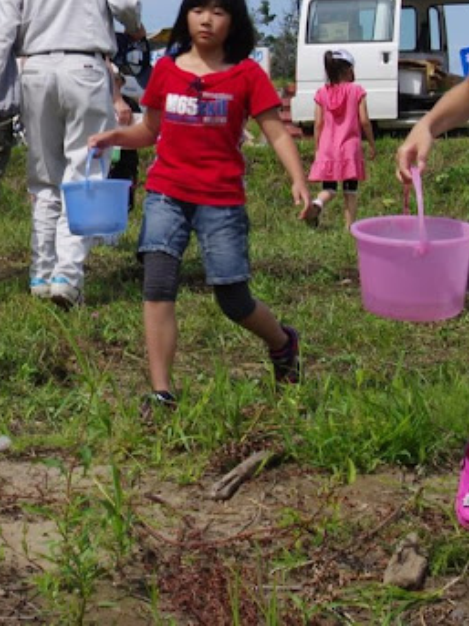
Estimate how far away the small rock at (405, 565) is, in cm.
345.5
